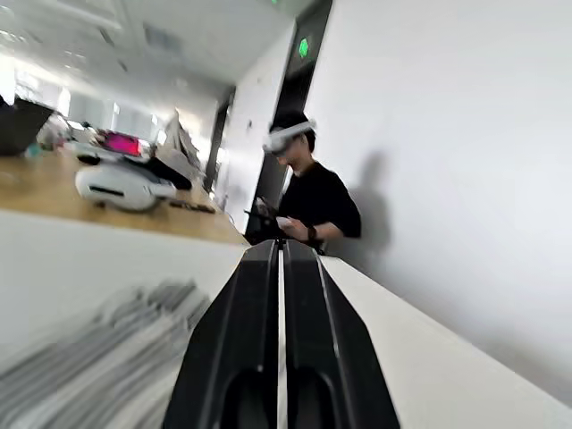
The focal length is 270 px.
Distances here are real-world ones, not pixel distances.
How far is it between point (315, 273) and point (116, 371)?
0.213 m

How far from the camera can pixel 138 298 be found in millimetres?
308

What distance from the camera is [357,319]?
64 millimetres

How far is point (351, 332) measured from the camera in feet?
0.199

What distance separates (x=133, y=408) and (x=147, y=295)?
15.6 cm

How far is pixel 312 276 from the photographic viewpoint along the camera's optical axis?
0.229 feet

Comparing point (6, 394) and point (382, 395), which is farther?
point (6, 394)

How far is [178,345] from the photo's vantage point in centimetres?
25.0

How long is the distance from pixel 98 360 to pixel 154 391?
5.4 centimetres

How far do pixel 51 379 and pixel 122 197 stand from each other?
55.1 centimetres

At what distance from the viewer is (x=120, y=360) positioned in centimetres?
21.7

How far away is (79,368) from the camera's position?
0.199 meters

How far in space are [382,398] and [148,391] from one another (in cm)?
20.2

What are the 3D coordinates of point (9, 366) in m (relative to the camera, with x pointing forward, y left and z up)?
(0.183, 0.191, -0.095)

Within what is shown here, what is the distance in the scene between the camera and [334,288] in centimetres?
6.8

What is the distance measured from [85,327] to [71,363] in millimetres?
48

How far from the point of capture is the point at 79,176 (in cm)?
63.6

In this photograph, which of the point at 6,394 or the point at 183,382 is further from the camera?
the point at 6,394

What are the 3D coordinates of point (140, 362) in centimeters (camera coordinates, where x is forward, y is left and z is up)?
(22.0, 11.6, -10.8)

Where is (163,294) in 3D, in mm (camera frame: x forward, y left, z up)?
(328, 147, -78)
